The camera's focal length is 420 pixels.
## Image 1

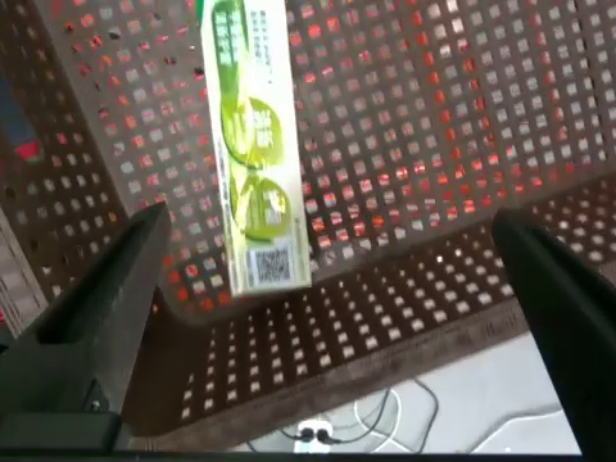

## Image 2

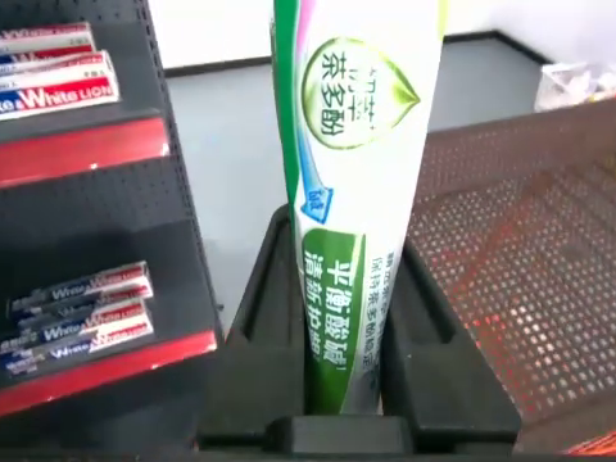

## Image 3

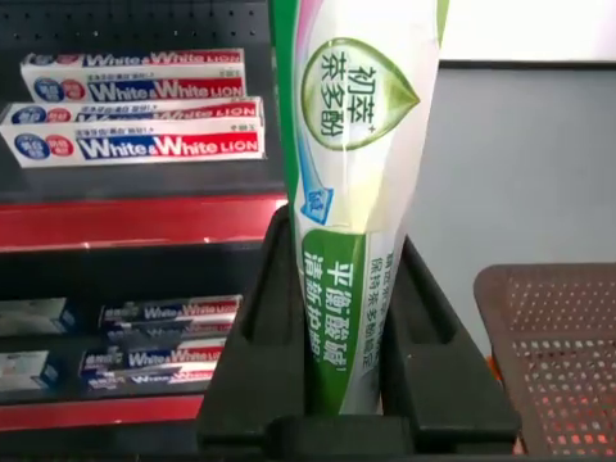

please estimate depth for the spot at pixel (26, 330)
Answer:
0.690 m
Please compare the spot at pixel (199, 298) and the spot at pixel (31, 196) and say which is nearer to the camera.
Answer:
the spot at pixel (31, 196)
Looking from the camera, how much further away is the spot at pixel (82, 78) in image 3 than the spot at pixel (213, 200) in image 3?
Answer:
0.054 m
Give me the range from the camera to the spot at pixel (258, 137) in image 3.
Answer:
0.369 m
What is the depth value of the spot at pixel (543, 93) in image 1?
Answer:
0.261 m
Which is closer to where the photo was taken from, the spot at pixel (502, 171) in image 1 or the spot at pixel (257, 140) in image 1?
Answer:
the spot at pixel (257, 140) in image 1
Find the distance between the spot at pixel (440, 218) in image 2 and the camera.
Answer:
0.523 m
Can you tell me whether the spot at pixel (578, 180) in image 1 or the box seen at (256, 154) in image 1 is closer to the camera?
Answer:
the box seen at (256, 154) in image 1
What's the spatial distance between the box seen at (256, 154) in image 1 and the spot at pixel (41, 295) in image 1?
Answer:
0.104 m
